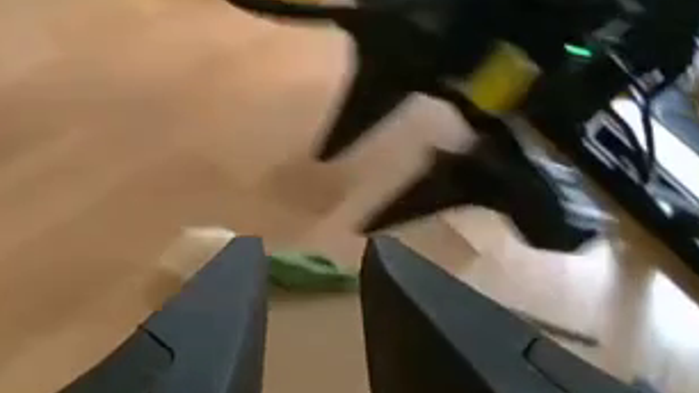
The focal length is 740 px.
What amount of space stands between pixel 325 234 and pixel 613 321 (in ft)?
0.804

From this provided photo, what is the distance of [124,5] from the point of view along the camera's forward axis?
0.518 m

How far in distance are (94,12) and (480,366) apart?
49.3cm

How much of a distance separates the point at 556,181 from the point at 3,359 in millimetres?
263

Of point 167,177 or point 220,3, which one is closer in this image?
point 167,177

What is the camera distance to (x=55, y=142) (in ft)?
1.380

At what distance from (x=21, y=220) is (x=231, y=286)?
1.104 ft

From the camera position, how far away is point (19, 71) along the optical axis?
434mm

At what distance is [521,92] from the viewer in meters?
0.328

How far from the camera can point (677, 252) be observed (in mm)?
700

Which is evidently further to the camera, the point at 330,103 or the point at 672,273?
the point at 672,273

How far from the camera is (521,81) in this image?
1.049ft

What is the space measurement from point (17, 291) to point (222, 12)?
297mm

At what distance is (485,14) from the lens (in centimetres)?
30.0

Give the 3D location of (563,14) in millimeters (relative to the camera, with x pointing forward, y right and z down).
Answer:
(304, 82, -72)

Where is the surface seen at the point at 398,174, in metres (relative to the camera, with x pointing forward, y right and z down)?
(0.569, 0.034, -0.017)

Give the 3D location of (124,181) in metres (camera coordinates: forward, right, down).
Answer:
(0.432, -0.136, -0.009)

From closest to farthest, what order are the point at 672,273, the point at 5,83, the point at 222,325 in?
the point at 222,325 < the point at 5,83 < the point at 672,273

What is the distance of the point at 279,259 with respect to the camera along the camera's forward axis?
1.490ft

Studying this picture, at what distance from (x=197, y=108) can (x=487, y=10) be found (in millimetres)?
255

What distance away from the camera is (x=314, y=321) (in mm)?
449

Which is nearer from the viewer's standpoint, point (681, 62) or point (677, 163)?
point (681, 62)

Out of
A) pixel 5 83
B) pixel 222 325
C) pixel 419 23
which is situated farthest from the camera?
pixel 5 83
